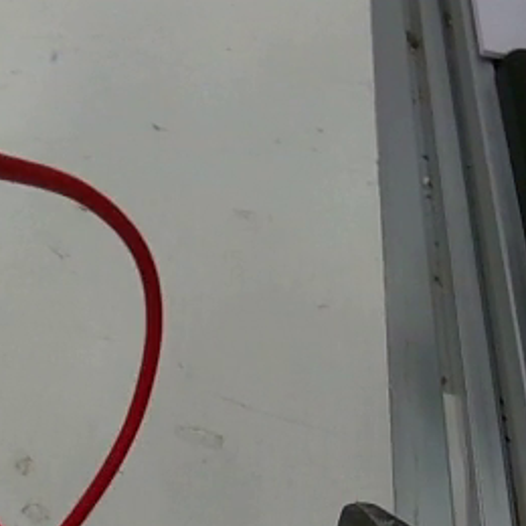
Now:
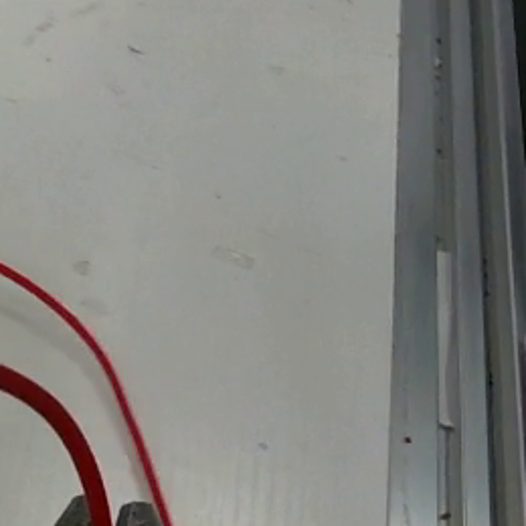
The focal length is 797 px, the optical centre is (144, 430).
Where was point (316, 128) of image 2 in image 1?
[290, 273]
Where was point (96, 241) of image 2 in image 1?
[38, 432]
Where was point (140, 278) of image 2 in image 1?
[90, 471]
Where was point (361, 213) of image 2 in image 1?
[347, 367]
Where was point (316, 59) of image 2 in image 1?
[286, 196]
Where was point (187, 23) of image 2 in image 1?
[140, 172]
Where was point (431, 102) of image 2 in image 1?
[421, 228]
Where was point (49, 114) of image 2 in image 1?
out of view
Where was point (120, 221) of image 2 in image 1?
[66, 405]
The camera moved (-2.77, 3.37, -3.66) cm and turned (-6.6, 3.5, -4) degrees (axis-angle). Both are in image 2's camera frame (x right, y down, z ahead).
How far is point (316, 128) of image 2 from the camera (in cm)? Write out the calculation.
Match in image 1: (290, 273)
Lens distortion: small
Without the rotation = (290, 273) rotated by (6.6, -3.5, 4) degrees = (258, 186)
Parallax in x = 258 - 316 = -58 px
Pixels from centre = 258 - 144 = 114 px
Depth = (focal length * move right - pixels from centre * move ahead) / parallax = (797 * (-2.77) - 114 * (-3.66)) / (-58) = (-2207.69 - (-417.24)) / (-58) = -1790.45 / (-58) = 30.9 cm
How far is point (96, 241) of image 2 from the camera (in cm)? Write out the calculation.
Match in image 1: (38, 432)
Lens distortion: small
Without the rotation = (38, 432) rotated by (6.6, -3.5, 4) degrees = (-10, 330)
Parallax in x = -10 - 96 = -106 px
Pixels from centre = -10 - 144 = -154 px
Depth = (focal length * move right - pixels from centre * move ahead) / parallax = (797 * (-2.77) - (-154) * (-3.66)) / (-106) = (-2207.69 - 563.64) / (-106) = -2771.33 / (-106) = 26.1 cm
